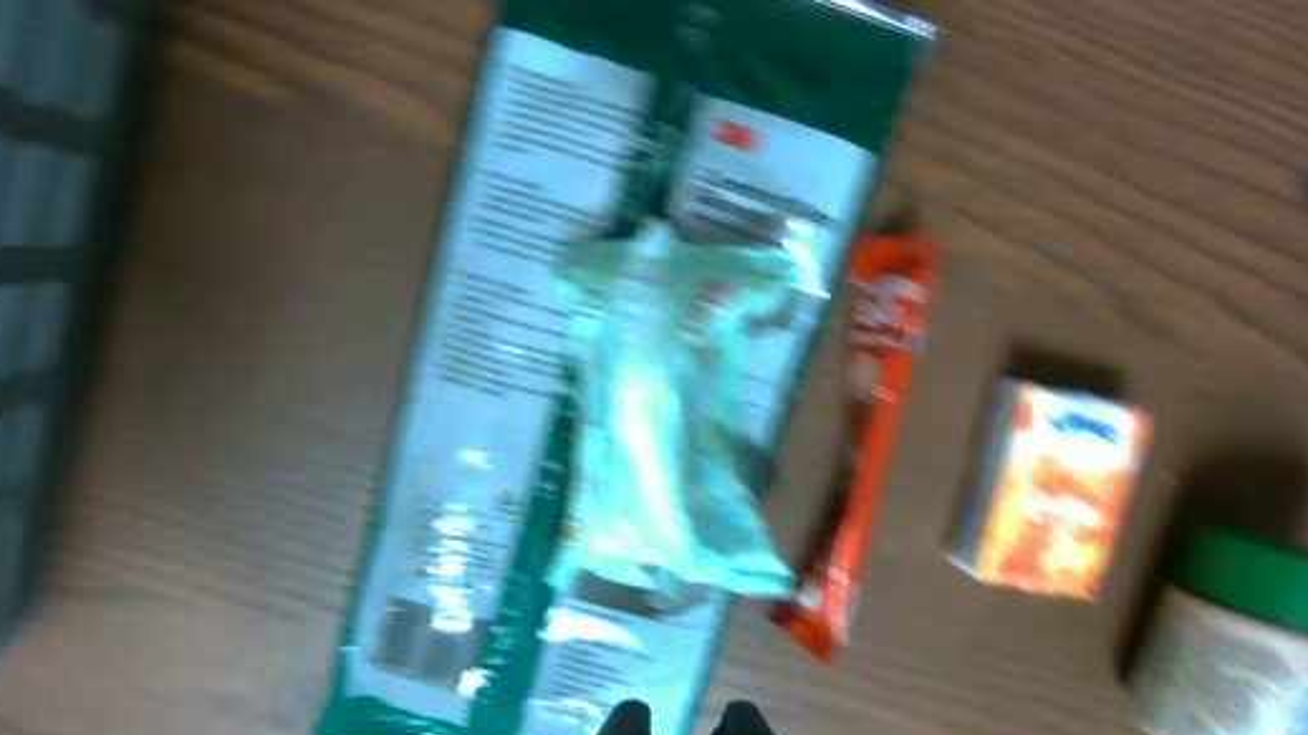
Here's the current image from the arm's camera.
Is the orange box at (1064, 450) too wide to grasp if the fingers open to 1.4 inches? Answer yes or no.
yes
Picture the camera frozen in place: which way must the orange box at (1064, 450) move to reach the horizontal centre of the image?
left
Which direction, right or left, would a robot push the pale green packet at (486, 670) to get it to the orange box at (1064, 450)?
right
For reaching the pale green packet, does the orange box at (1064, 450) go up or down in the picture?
down
